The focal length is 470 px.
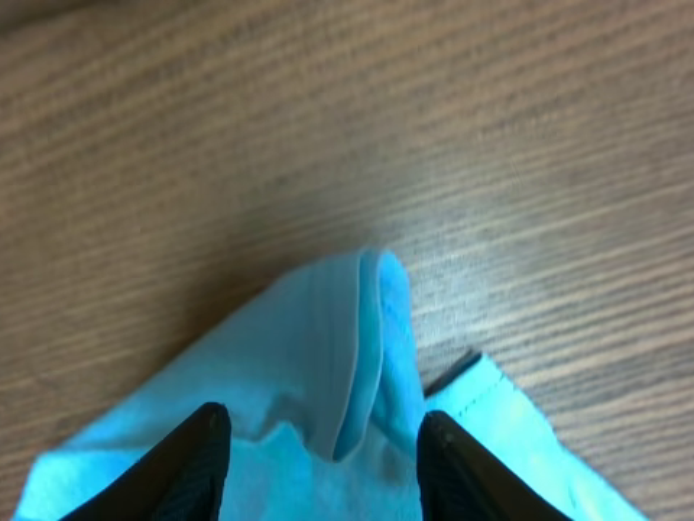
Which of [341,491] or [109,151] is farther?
[109,151]

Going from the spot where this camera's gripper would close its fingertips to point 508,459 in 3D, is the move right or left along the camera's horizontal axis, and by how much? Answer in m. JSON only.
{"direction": "right", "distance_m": 0.053}

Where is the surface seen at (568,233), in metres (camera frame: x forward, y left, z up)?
(0.150, -0.070, 0.008)

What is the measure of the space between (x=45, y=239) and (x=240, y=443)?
95mm

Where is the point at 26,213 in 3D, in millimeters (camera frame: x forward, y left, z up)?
(155, 110, 16)

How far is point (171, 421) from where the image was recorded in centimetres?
13.8

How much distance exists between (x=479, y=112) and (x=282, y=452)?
123 millimetres

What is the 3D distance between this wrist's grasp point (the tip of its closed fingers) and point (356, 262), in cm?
5.4

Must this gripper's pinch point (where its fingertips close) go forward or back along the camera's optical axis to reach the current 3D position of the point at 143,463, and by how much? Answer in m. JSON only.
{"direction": "back", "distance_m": 0.029}

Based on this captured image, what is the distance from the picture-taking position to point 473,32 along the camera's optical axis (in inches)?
6.24

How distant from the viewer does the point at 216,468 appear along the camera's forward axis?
0.281 ft

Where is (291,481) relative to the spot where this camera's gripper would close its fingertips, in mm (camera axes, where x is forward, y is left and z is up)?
(39, 11, -29)

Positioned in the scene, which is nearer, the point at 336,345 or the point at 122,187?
the point at 336,345

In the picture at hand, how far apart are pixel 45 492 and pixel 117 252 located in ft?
0.256

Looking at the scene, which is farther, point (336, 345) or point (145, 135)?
point (145, 135)

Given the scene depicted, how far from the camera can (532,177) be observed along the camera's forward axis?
0.500ft

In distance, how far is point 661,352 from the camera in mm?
146

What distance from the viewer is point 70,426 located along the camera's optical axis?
0.482 feet

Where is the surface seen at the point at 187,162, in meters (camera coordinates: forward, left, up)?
(0.156, 0.054, 0.033)

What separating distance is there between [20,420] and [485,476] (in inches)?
5.96

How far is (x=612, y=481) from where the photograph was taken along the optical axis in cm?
14.2

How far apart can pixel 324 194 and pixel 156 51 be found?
79 mm

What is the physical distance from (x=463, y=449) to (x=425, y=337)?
0.243 ft

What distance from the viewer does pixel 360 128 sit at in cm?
15.6

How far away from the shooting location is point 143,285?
0.151 meters
